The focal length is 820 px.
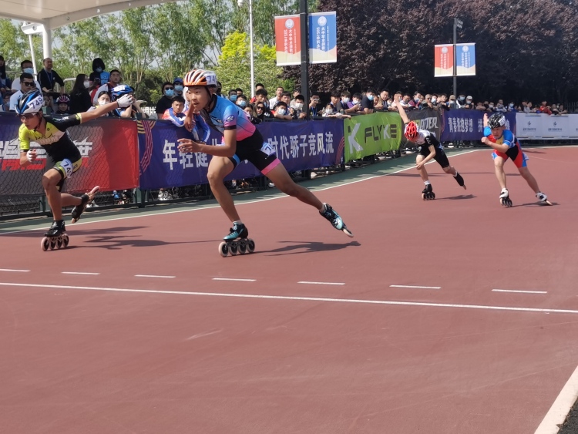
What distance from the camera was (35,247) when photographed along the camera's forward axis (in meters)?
10.8

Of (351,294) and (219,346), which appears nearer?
(219,346)

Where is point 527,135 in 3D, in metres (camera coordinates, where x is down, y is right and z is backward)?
(-4.12, 12.02, -41.19)

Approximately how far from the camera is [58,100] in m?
16.1

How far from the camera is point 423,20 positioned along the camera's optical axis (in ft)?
181

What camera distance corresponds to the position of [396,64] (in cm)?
5553

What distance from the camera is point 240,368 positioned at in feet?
17.2

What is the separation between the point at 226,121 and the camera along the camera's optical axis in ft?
30.3

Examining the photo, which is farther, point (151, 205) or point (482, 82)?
point (482, 82)

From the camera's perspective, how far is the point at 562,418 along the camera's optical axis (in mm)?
4184

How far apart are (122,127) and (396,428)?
12113 mm

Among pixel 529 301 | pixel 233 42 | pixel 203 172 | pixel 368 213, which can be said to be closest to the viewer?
pixel 529 301

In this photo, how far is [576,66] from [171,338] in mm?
65000

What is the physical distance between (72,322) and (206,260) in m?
3.10

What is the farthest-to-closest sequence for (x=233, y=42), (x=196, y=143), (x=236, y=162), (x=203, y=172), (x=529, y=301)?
(x=233, y=42)
(x=203, y=172)
(x=236, y=162)
(x=196, y=143)
(x=529, y=301)

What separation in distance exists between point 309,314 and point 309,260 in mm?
2771

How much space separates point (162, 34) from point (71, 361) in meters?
68.7

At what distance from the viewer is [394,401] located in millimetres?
4578

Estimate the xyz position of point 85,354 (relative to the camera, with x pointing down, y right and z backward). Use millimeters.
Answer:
(947, -1394, -5613)

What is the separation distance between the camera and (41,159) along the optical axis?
45.6ft

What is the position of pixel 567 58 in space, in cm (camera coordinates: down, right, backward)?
(-1249, 2191, -6431)

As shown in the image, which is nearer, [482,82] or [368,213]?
[368,213]

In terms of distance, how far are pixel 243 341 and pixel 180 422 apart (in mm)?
1604
